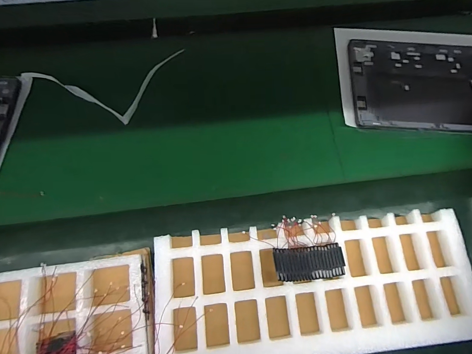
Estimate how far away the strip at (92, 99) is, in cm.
42.7
